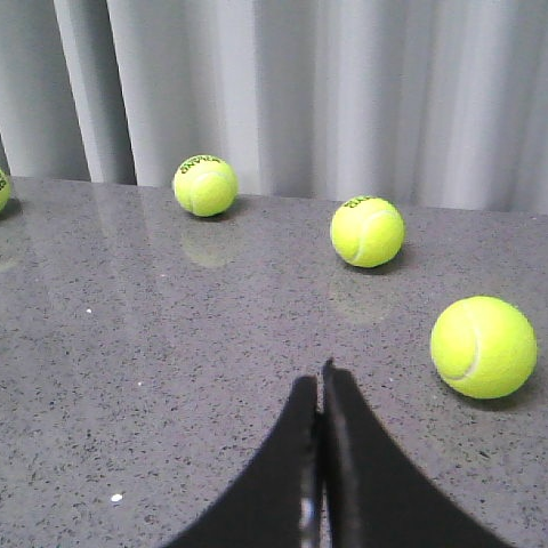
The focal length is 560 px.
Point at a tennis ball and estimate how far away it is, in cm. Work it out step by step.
Position in the image: (483, 337)
Edge pixels: (430, 347), (536, 347)
Size in the image = 536 - 430 = 106 px
Actual size ≈ 6.5 cm
Distance = focal length * actual size / size in the image = 560 * 6.5 / 106 = 34.3 cm
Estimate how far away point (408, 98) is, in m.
0.61
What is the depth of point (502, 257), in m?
0.55
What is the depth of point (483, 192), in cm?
63.8
